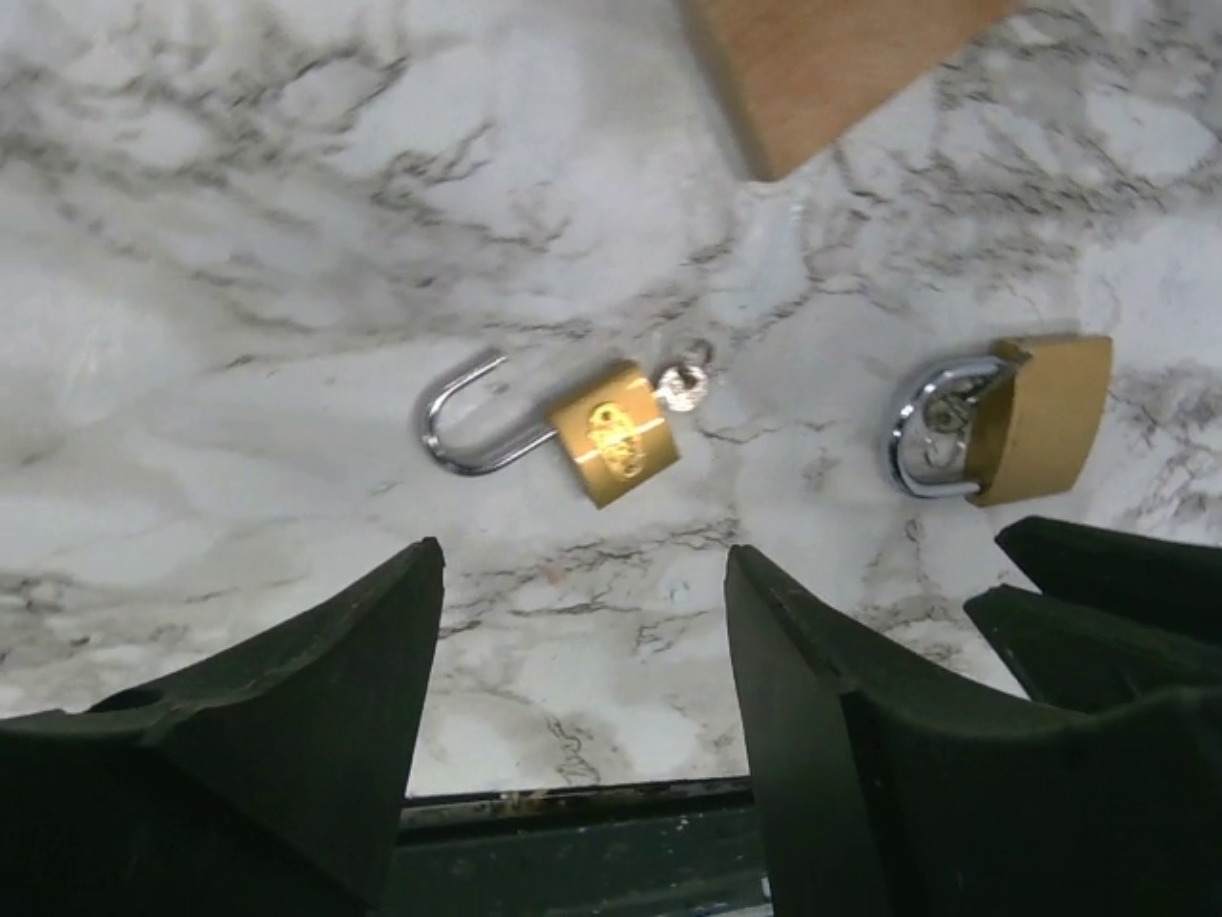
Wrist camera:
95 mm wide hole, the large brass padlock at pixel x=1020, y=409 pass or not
yes
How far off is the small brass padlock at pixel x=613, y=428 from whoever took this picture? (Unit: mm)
Seen from the camera, the small brass padlock at pixel x=613, y=428 lies at a depth of 221 mm.
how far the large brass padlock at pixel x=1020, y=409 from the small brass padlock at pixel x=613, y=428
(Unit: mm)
A straight line from the large brass padlock at pixel x=1020, y=409 to the small brass padlock at pixel x=613, y=428 would be 162 mm long.
